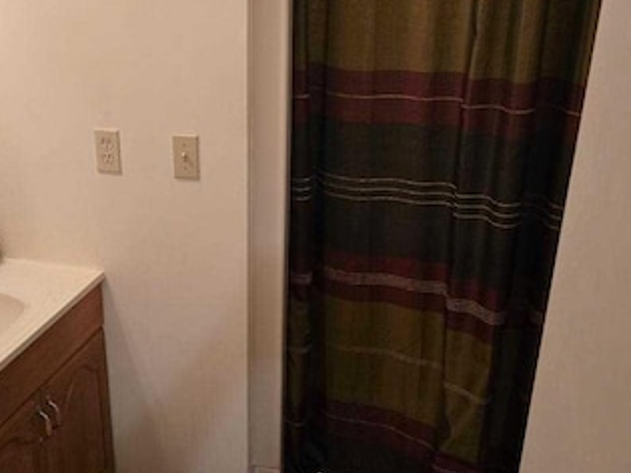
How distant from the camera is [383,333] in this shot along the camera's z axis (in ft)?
7.14

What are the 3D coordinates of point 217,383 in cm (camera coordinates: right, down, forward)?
(-27, 41, 223)

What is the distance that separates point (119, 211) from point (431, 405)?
97cm

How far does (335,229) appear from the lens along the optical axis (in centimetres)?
210

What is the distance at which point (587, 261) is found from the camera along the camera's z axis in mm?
784

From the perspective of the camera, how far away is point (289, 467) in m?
2.36

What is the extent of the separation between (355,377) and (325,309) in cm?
22

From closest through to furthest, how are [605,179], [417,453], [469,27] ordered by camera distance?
[605,179] < [469,27] < [417,453]

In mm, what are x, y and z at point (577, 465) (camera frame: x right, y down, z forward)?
(232, 206, 749)

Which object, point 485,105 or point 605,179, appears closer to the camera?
point 605,179

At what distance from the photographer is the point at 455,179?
1.97 metres

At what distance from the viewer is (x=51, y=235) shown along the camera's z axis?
217 centimetres

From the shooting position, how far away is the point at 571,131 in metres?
1.87

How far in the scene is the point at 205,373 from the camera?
7.32ft

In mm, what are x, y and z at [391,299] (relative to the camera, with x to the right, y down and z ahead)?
(191, 164, 2131)

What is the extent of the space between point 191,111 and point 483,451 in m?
1.13

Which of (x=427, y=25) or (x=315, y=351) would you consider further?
(x=315, y=351)

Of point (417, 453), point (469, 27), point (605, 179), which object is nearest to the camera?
point (605, 179)

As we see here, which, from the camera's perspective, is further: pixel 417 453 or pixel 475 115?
pixel 417 453

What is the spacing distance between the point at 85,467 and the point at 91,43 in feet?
3.75

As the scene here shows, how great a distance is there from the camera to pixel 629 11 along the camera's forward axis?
74 centimetres

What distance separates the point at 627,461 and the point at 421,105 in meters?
1.41

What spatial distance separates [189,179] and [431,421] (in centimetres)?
90
